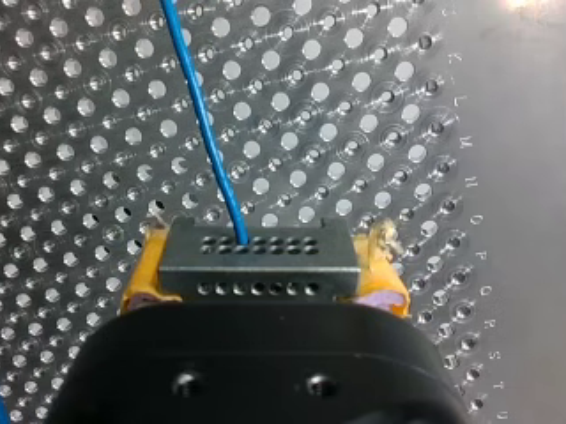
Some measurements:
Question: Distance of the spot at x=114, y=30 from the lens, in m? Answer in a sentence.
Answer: The spot at x=114, y=30 lies at roughly 0.258 metres from the camera.

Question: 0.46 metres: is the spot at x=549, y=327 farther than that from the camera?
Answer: no

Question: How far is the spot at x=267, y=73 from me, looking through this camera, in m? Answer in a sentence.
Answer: The distance from the camera to the spot at x=267, y=73 comes out to 0.257 metres.

